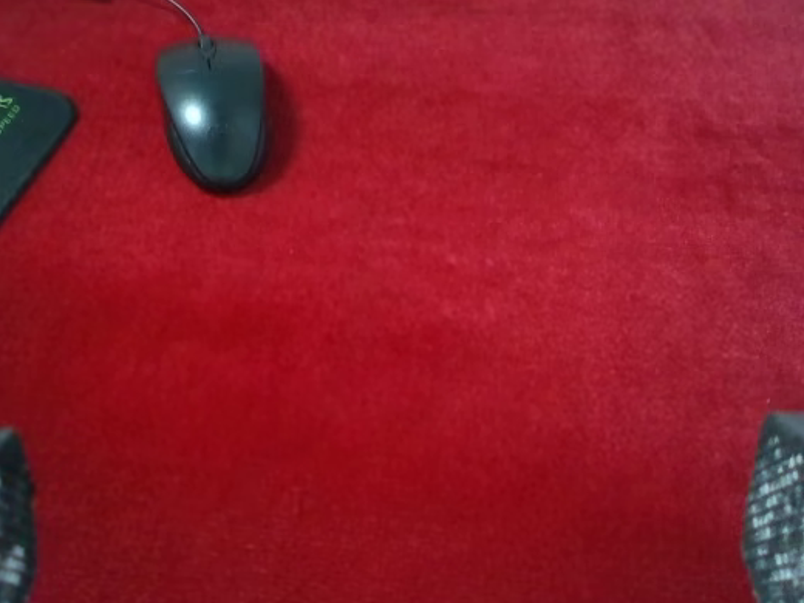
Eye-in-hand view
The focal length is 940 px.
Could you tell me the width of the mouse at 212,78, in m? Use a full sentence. The physical width of the mouse at 212,78 comes out to 0.050 m.
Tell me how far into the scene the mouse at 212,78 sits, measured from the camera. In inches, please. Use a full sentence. The distance between the lens and the mouse at 212,78 is 19.1 in.
